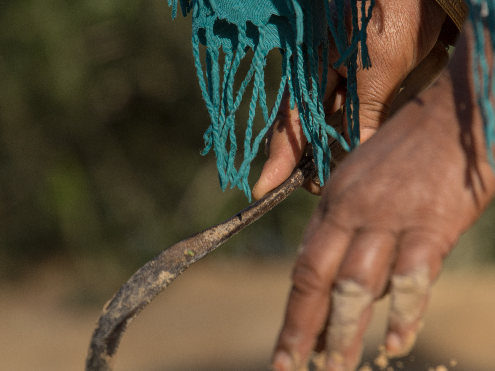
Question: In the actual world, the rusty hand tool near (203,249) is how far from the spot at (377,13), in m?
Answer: Straight line: 0.145 m.

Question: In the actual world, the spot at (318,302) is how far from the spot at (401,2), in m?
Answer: Straight line: 0.195 m.

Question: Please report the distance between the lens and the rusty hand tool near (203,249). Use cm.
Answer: Looks like 56.9 cm.

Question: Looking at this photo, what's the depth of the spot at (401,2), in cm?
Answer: Estimated at 61.2 cm.

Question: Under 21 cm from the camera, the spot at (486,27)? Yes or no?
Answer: no

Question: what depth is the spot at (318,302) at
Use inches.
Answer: Depth: 18.8 in.

